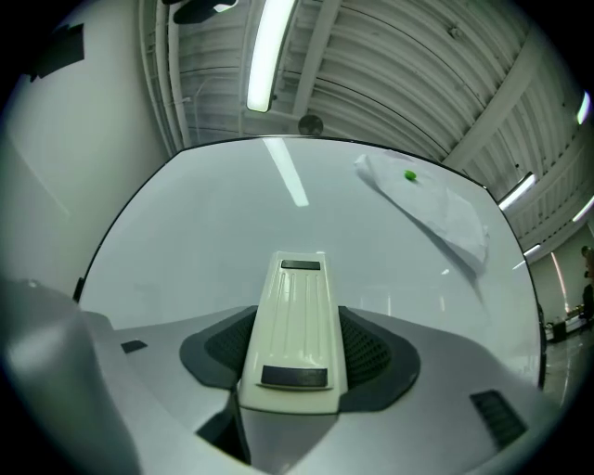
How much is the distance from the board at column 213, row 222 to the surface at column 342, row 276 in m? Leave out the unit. 0.191
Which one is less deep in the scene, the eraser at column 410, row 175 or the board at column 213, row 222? board
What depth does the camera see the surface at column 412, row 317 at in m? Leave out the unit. 0.109
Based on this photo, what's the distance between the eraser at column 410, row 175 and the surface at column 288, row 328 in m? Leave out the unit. 0.343
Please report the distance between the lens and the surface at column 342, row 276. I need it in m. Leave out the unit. 0.141
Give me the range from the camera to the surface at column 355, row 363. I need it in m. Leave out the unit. 0.067
